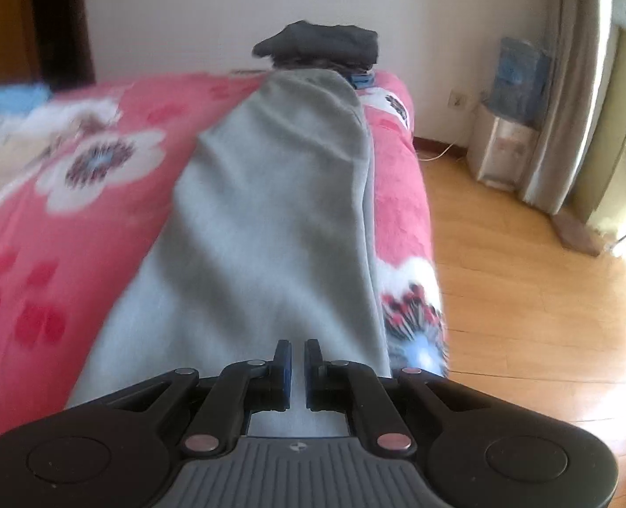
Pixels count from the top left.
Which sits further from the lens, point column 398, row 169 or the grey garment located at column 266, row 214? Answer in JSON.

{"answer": "point column 398, row 169"}

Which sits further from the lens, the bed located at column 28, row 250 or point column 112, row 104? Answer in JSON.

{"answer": "point column 112, row 104"}

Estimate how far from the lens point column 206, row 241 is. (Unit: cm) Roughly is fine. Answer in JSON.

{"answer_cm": 28}

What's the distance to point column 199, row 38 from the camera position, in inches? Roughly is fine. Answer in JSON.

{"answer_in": 56}

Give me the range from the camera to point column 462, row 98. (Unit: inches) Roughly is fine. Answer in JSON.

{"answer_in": 56}

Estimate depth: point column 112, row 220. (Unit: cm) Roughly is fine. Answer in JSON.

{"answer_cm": 36}

